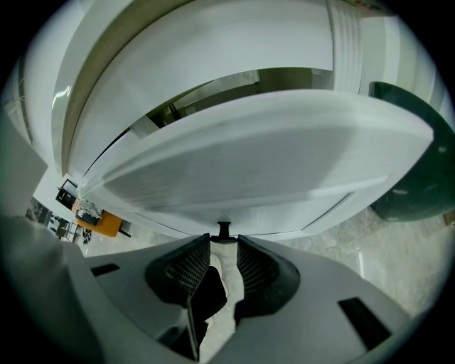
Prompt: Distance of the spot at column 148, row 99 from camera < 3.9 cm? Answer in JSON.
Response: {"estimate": false}

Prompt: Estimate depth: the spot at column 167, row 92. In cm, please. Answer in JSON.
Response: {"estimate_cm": 8.9}

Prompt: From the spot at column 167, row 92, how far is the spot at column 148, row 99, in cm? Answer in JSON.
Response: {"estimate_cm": 2.7}

